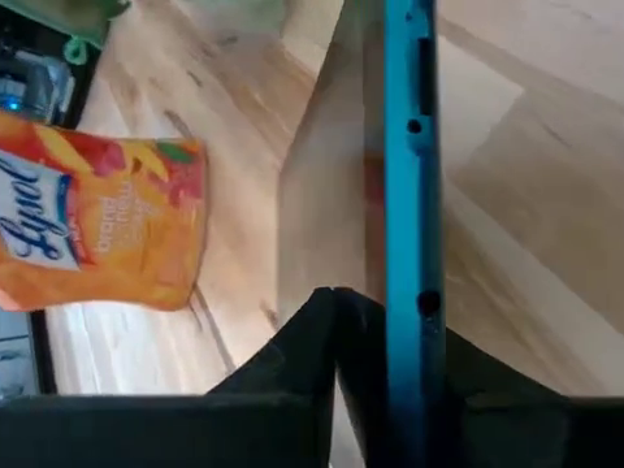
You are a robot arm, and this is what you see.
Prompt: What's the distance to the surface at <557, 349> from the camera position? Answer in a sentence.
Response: The scene depth at the surface at <557, 349> is 14.5 cm.

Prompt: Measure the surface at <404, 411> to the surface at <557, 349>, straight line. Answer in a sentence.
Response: The vector from the surface at <404, 411> to the surface at <557, 349> has a length of 11.3 cm.

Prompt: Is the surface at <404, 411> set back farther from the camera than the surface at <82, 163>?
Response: no

